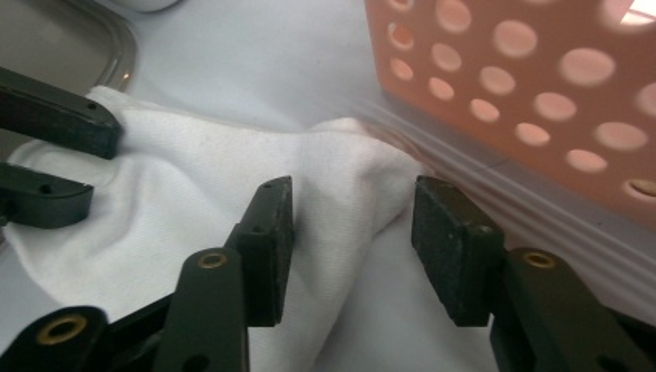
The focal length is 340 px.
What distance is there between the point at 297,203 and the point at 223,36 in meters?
0.110

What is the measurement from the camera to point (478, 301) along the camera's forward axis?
7.1 centimetres

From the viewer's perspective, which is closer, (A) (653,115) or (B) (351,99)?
(A) (653,115)

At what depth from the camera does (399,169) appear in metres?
0.097

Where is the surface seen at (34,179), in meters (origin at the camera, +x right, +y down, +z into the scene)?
(-0.094, -0.002, 0.108)

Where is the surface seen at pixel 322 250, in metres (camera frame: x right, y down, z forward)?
(-0.001, 0.018, 0.093)

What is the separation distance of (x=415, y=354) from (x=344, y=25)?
13.5 cm

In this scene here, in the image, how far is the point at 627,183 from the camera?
0.088 meters

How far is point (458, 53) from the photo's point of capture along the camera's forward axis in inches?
3.46

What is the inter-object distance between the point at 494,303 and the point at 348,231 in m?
0.038

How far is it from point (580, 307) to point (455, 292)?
2.2cm

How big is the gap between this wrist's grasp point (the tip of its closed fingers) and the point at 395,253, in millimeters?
22

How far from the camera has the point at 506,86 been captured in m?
0.086

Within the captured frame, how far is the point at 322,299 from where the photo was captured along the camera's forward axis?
9.2cm

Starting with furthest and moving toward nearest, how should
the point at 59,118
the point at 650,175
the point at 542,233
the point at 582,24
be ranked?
the point at 59,118, the point at 542,233, the point at 650,175, the point at 582,24

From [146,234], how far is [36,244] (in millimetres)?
43

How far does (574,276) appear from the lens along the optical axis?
0.062 m

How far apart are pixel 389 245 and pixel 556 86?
0.213 feet

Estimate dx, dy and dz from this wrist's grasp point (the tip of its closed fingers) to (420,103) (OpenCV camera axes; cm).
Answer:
(2.5, -3.7, 1.0)

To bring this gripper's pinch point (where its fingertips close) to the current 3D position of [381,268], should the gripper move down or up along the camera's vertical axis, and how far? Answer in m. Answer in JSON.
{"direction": "down", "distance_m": 0.022}

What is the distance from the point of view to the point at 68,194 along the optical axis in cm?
11.6

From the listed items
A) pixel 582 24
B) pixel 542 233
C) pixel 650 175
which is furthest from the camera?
pixel 542 233

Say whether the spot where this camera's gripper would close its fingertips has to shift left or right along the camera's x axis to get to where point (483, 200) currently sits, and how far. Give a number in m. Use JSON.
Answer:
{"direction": "right", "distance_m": 0.045}

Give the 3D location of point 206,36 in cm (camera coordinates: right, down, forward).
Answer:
(-6.0, -7.4, 16.7)

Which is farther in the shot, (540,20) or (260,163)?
(260,163)

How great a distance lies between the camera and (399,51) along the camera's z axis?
104 mm
